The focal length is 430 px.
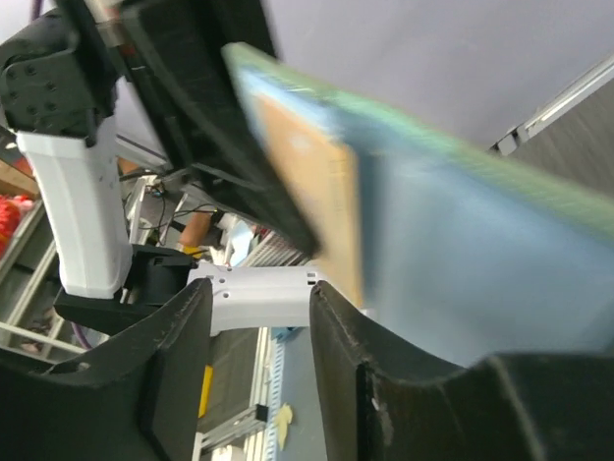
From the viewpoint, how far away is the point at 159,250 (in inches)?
17.83

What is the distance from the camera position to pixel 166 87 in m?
0.18

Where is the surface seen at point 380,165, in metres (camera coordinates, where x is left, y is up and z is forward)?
(-0.020, 0.018, 0.121)

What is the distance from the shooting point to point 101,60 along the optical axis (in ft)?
0.85

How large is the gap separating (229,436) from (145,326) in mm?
861

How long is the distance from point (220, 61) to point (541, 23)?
0.53 meters

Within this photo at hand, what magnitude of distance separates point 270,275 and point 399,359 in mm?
357

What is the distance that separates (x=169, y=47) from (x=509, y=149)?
55.1 cm

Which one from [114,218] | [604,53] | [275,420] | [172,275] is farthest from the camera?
[275,420]

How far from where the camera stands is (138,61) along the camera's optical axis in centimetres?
17.8

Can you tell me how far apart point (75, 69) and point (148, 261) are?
0.782ft

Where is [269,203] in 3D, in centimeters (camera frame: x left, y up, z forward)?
(1.6, 1.1, 18.2)

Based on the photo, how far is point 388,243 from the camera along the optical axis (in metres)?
0.14

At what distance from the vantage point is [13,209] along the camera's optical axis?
3397 millimetres

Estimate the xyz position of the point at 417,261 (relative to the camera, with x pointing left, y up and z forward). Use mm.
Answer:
(-34, -10, 135)

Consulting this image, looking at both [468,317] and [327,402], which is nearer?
[327,402]

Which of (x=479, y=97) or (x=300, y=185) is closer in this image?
(x=300, y=185)

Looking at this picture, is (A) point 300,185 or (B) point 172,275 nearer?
(A) point 300,185

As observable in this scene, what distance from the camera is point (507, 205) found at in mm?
96

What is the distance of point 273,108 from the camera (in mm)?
144

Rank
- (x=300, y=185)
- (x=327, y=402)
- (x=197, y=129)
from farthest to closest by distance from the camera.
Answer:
(x=197, y=129) > (x=300, y=185) > (x=327, y=402)

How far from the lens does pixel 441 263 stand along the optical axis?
0.12 m

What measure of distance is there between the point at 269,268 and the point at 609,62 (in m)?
0.47
